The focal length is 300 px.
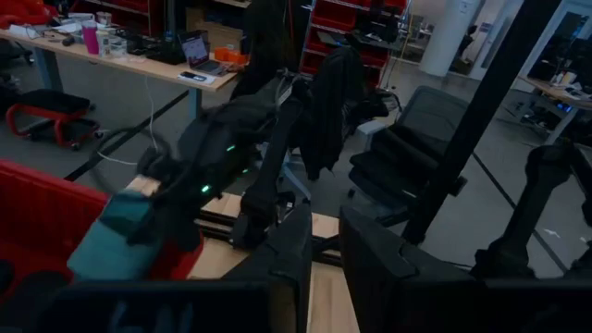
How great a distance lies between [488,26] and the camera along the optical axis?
16.048ft

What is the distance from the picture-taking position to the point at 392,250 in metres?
0.070

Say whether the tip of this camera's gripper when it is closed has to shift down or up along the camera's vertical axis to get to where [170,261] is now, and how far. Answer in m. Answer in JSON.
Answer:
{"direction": "down", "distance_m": 0.143}

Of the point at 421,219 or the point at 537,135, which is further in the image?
the point at 537,135

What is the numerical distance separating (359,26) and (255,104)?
12.621 feet

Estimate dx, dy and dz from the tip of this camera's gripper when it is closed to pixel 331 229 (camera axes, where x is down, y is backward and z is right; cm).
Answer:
(15.8, -76.5, 8.8)

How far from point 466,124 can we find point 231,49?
6.989 feet

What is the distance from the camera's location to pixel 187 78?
1834mm

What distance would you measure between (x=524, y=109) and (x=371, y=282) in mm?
6627

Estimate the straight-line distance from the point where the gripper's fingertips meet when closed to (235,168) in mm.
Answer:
323

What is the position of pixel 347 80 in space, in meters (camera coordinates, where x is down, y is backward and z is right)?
(-0.556, -1.883, 0.310)

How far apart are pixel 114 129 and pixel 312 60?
2.365 meters

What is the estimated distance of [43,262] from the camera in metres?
0.585

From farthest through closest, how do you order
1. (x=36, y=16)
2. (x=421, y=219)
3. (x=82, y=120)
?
1. (x=82, y=120)
2. (x=36, y=16)
3. (x=421, y=219)

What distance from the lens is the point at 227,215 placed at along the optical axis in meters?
0.823

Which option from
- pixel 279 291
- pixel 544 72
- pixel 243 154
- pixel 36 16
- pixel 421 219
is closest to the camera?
pixel 279 291

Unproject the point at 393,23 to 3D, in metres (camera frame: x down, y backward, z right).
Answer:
(-1.844, -3.765, 1.209)

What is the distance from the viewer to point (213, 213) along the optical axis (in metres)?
0.823

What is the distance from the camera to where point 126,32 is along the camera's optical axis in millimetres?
2100

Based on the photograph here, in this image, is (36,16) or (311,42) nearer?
(36,16)

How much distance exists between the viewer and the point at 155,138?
8.026 ft

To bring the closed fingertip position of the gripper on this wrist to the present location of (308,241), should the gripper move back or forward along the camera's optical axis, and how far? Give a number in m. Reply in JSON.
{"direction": "back", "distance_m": 0.028}

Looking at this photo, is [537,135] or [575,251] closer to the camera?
[575,251]

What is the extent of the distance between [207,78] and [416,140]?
1.451 m

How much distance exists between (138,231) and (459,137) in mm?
557

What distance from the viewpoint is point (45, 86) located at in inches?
89.80

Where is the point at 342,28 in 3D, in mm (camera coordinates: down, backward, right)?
(-1753, -3705, 555)
